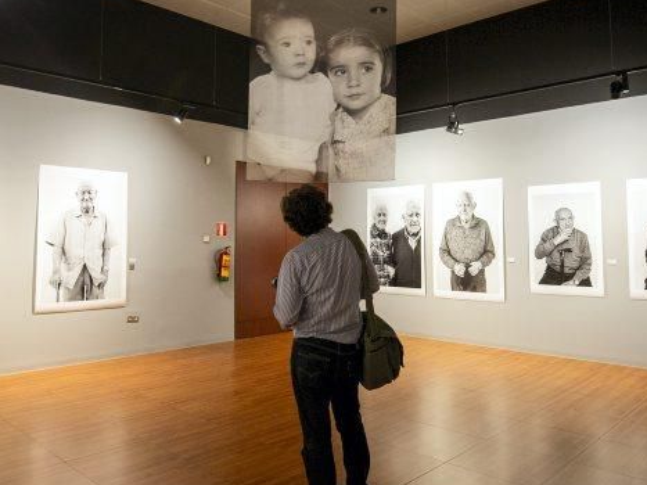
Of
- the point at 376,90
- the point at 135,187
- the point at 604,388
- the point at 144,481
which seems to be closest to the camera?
the point at 144,481

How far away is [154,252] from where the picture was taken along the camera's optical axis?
7568mm

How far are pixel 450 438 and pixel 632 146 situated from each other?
475 cm

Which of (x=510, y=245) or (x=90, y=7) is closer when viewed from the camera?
(x=90, y=7)

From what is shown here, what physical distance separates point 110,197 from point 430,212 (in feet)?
16.2

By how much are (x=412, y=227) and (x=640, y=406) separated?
4394 mm

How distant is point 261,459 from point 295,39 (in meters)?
3.13

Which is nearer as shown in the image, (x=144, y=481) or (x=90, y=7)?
(x=144, y=481)

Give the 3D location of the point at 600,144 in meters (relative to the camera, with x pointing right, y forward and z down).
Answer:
(3.64, 7.17, -1.31)

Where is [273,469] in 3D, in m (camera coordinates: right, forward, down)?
(-0.34, 3.74, 1.52)

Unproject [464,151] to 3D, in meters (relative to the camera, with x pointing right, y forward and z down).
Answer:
(2.19, 8.41, -1.44)

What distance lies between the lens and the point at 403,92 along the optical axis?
8397 millimetres

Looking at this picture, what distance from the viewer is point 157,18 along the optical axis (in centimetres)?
701

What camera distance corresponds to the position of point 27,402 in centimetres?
510

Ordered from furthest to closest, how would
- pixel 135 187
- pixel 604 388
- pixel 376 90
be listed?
pixel 135 187 → pixel 604 388 → pixel 376 90

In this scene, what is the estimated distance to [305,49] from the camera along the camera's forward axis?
4107 millimetres

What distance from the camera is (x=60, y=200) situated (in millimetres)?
6524

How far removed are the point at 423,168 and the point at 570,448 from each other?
17.8 feet

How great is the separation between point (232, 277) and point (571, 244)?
16.4 feet

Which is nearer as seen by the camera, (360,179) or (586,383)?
(360,179)

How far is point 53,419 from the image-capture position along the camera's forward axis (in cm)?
466

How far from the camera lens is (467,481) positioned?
11.8ft

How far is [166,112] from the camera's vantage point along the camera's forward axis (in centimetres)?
763
